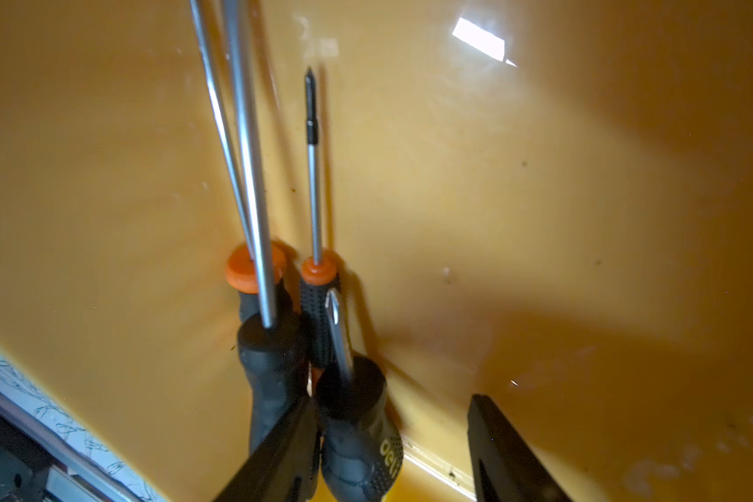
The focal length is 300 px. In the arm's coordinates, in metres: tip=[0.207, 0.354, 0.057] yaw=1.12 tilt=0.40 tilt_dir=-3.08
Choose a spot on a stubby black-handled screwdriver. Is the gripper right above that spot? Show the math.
Stubby black-handled screwdriver: pixel (360, 425)
Spot straight below the gripper: (401, 385)
Gap right in the image ≈ -0.011 m
Gap up in the image ≈ -0.005 m
Image right, in the arm's axes = (cos(yaw), sin(yaw)) = (cos(1.12), sin(1.12)) = (0.436, 0.900)
Image up, in the arm's axes = (-sin(yaw), cos(yaw)) = (-0.900, 0.436)
Move = gap right · image right + gap up · image up = -0.011 · (0.436, 0.900) + (-0.005) · (-0.900, 0.436) = (0.000, -0.012) m
New position = tip + move = (0.207, 0.354) + (0.000, -0.012) = (0.207, 0.342) m
Length of the move = √(0.000² + (-0.012)²) = 0.012 m
Lined up (within 0.02 m)? 0.012 < 0.02, so yes
